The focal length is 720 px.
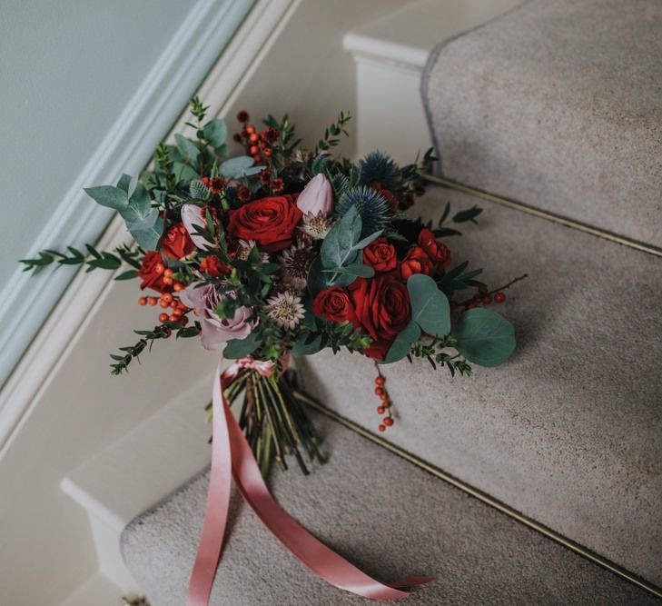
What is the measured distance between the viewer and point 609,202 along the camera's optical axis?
1119 mm

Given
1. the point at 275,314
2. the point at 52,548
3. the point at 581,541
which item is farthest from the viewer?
the point at 52,548

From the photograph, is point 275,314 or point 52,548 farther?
point 52,548

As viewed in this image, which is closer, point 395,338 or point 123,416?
point 395,338

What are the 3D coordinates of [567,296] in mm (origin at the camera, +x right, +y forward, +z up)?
(350, 1064, 9)

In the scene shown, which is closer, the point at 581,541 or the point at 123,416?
the point at 581,541

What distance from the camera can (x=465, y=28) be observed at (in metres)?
1.31

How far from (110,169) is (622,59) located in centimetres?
82

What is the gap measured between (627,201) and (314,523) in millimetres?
675

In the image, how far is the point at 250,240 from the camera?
2.68 ft

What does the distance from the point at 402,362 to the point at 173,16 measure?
1.96 ft

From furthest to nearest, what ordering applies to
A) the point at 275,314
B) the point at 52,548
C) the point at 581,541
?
the point at 52,548 → the point at 581,541 → the point at 275,314

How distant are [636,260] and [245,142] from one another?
0.63 meters

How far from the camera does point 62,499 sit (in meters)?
1.12

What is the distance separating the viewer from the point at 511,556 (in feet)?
3.16

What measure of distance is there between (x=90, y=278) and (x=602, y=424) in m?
0.72

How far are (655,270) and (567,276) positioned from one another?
133mm

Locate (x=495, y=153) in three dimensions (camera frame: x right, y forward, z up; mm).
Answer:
(273, 1192, 249)

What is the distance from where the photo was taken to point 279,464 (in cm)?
112

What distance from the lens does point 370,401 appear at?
43.5 inches

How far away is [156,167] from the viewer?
1.04 metres

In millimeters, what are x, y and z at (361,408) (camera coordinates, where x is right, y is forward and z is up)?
(49, 1133, -166)

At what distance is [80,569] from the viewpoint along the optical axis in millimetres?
1190
